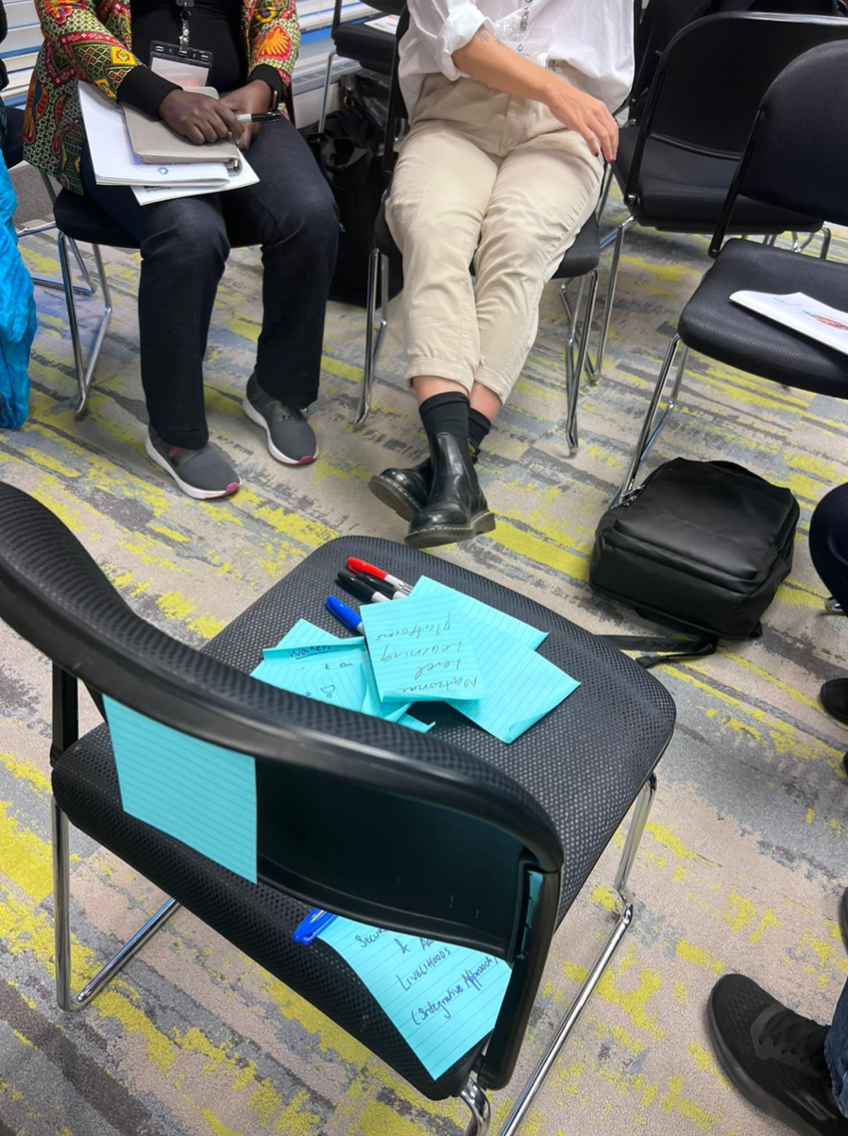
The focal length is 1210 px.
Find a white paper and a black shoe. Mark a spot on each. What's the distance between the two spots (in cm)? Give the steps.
White paper: pixel (124, 158), depth ≈ 203.8 cm
Black shoe: pixel (450, 499), depth ≈ 203.0 cm
Offset across the image ≈ 79.8 cm
Depth offset = 203.8 − 203.0 = 0.8 cm
Total distance = √(offset across the image² + depth offset²) = √(79.8² + 0.8²) = 79.8 cm
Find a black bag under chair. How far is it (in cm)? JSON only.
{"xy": [698, 549], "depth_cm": 203.5}
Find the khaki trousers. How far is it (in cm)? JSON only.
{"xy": [484, 222], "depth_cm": 219.8}
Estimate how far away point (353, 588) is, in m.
1.534
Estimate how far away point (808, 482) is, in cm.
247.2
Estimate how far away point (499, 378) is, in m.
2.162
